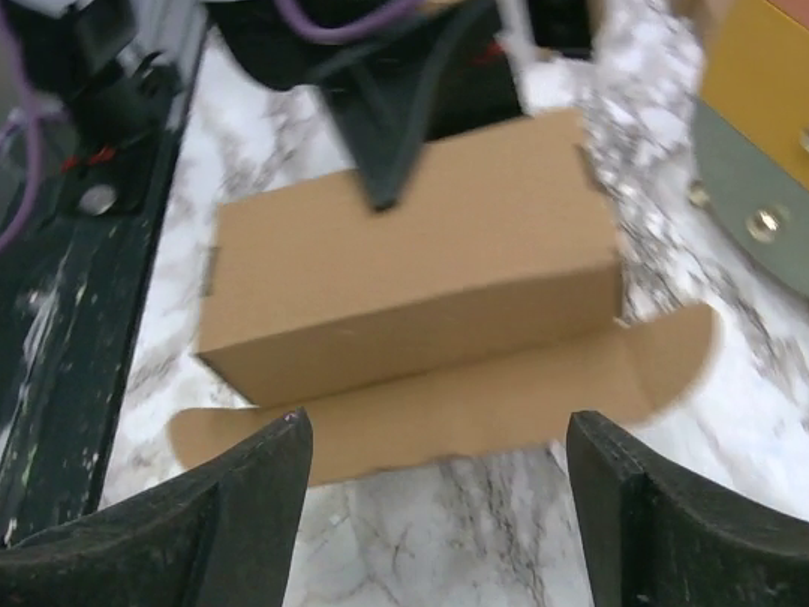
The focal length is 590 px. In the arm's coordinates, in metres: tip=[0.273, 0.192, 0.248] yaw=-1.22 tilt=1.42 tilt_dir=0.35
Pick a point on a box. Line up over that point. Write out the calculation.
Box: pixel (334, 297)
Where the gripper would land: (445, 584)
Offset right in the picture ~ -0.044 m
Offset up in the picture ~ 0.082 m
Picture right, in the arm's axes = (cos(yaw), sin(yaw)) = (cos(-1.22), sin(-1.22)) = (0.344, -0.939)
Picture up, in the arm's axes = (-sin(yaw), cos(yaw)) = (0.939, 0.344)
Move = offset right * picture right + offset up * picture up = -0.044 * (0.344, -0.939) + 0.082 * (0.939, 0.344) = (0.062, 0.070) m
New position = tip + move = (0.273, 0.192) + (0.062, 0.070) = (0.335, 0.262) m
Distance to move = sqrt(0.062**2 + 0.070**2) = 0.094 m
Lined up to begin with (within 0.02 m)? 0.094 >= 0.02, so no
